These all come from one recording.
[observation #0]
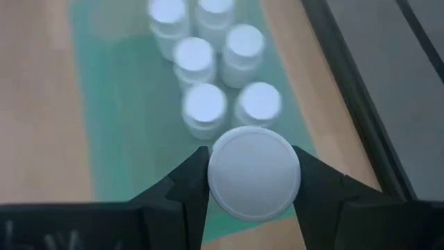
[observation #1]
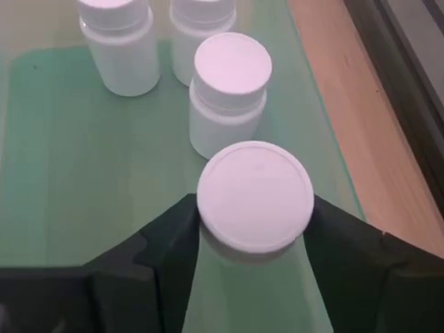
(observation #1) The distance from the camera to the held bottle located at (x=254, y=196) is 0.093 m.
